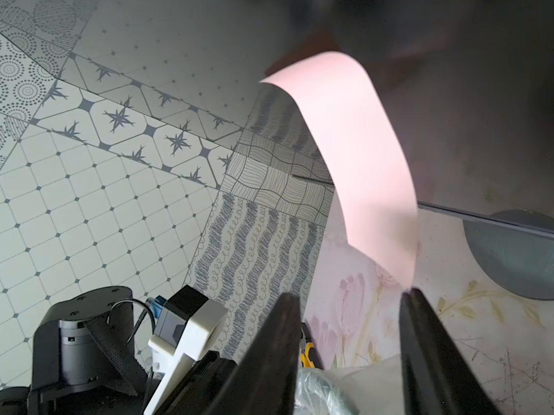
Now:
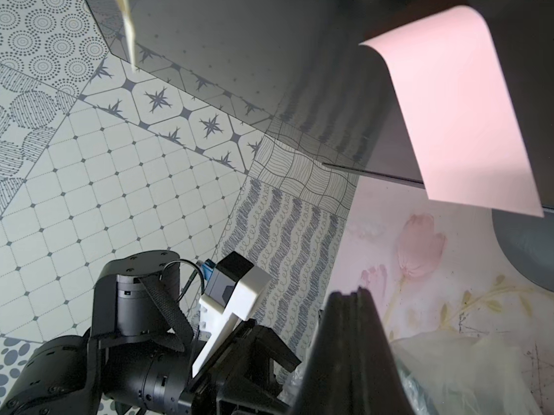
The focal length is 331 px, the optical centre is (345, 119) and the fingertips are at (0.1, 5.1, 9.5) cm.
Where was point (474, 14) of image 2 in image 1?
[350, 60]
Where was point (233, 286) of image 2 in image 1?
[183, 325]
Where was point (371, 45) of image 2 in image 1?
[274, 82]
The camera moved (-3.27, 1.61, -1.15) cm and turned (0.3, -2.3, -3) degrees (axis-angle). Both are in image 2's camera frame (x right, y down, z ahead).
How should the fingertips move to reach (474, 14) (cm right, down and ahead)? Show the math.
Match in image 1: (350, 60)
Lens distortion: small
Without the rotation = (350, 60) rotated by (-0.3, 2.3, 3) degrees = (366, 62)
Shift in x = 366 − 474 = -108 px
Pixels from centre = 366 − 345 = 21 px
Depth = (focal length × move right − pixels from centre × move ahead) / shift = (331 × (-3.27) − 21 × (-1.15)) / (-108) = (-1082.37 − (-24.15)) / (-108) = -1058.22 / (-108) = 9.8 cm
Right of the camera ≈ 3.8 cm
Down from the camera ≈ -2.9 cm
Offset = (right, down, depth) − fingertips = (3.8, -2.9, 9.8) − (0.1, 5.1, 9.5) = (3.7, -8.0, 0.3) cm
Would the fingertips close on that exact spot? no
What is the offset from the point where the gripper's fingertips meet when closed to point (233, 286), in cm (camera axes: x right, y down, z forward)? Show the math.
Match in image 1: (183, 325)
Lens distortion: small
Without the rotation = (183, 325) rotated by (-0.3, 2.3, 3) degrees = (188, 315)
Shift in x = 188 − 233 = -45 px
Pixels from centre = 188 − 345 = -157 px
Depth = (focal length × move right − pixels from centre × move ahead) / shift = (331 × (-3.27) − (-157) × (-1.15)) / (-45) = (-1082.37 − 180.55) / (-45) = -1262.92 / (-45) = 28.1 cm
Right of the camera ≈ -9.5 cm
Down from the camera ≈ 13.3 cm
Offset = (right, down, depth) − fingertips = (-9.5, 13.3, 28.1) − (0.1, 5.1, 9.5) = (-9.6, 8.2, 18.6) cm
Would the fingertips close on that exact spot? no
